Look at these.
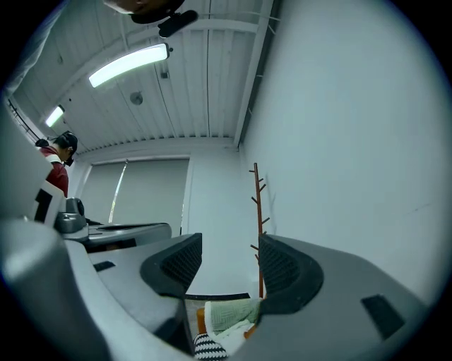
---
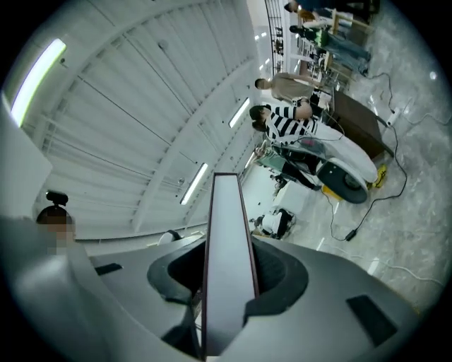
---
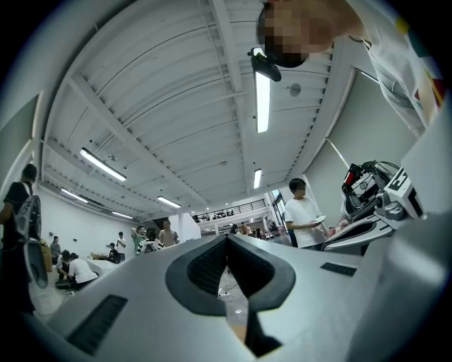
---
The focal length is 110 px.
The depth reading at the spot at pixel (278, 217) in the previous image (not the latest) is 2.39 meters.
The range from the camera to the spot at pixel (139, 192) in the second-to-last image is 1.67 meters.
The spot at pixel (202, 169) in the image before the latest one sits 2.54 meters from the camera.
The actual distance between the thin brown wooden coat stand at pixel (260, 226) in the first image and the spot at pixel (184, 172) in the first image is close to 1.92 meters.
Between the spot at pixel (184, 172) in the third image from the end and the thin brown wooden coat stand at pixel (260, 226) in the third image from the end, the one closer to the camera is the thin brown wooden coat stand at pixel (260, 226) in the third image from the end.
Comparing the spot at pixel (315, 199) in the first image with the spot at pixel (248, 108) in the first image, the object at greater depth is the spot at pixel (248, 108) in the first image.
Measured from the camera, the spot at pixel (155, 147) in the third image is 1.84 meters away.
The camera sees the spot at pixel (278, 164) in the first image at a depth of 0.94 meters.
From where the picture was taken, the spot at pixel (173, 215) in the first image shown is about 1.83 meters away.
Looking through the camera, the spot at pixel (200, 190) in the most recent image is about 3.75 meters away.
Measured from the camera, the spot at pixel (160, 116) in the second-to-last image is 1.43 meters away.
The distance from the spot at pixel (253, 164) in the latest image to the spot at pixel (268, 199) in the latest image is 2.39 meters.
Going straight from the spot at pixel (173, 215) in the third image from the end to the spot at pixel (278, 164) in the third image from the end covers 1.91 meters.
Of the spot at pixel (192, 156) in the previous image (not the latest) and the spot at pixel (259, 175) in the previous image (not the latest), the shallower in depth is the spot at pixel (192, 156) in the previous image (not the latest).
